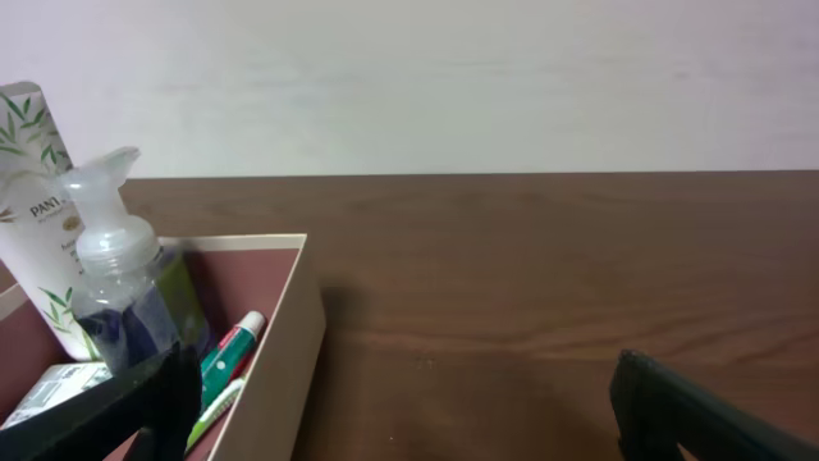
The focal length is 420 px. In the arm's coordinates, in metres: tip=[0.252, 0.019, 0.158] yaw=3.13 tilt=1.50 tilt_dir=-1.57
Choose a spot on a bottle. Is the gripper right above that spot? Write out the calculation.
Bottle: at (41, 224)
Going straight down, the gripper lands: below the picture
Error right in the picture ≈ -0.232 m
Error up in the picture ≈ 0.156 m
Picture right, in the arm's axes = (cos(yaw), sin(yaw)) = (cos(3.13), sin(3.13)) = (-1.000, 0.012)
Picture up, in the arm's axes = (-sin(yaw), cos(yaw)) = (-0.012, -1.000)
Move = error right × picture right + error up × picture up = -0.232 × (-1.000, 0.012) + 0.156 × (-0.012, -1.000) = (0.230, -0.159) m
New position = tip + move = (0.252, 0.019) + (0.230, -0.159) = (0.482, -0.140) m
Length of the move = √(0.230² + (-0.159)²) = 0.280 m
Lined up (within 0.02 m)? 0.280 ≥ 0.02, so no
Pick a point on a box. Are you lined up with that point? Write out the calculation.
Box: at (251, 274)
Going straight down, the gripper lands: below the picture
Error right in the picture ≈ -0.133 m
Error up in the picture ≈ 0.198 m
Picture right, in the arm's axes = (cos(yaw), sin(yaw)) = (cos(3.13), sin(3.13)) = (-1.000, 0.012)
Picture up, in the arm's axes = (-sin(yaw), cos(yaw)) = (-0.012, -1.000)
Move = error right × picture right + error up × picture up = -0.133 × (-1.000, 0.012) + 0.198 × (-0.012, -1.000) = (0.131, -0.200) m
New position = tip + move = (0.252, 0.019) + (0.131, -0.200) = (0.383, -0.181) m
Length of the move = √(0.131² + (-0.200)²) = 0.239 m
Lined up (within 0.02 m)? 0.239 ≥ 0.02, so no
